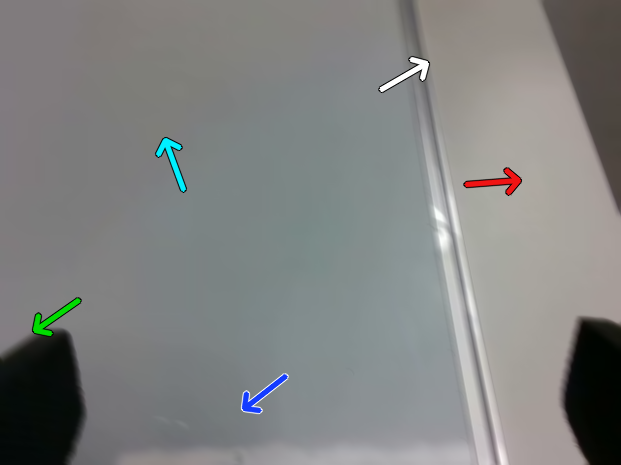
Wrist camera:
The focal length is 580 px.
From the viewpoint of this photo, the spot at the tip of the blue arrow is 34.0 cm away.
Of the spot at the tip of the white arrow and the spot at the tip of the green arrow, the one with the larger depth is the spot at the tip of the white arrow.
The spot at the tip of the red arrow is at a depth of 45.2 cm.
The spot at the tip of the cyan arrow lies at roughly 45.5 cm from the camera.
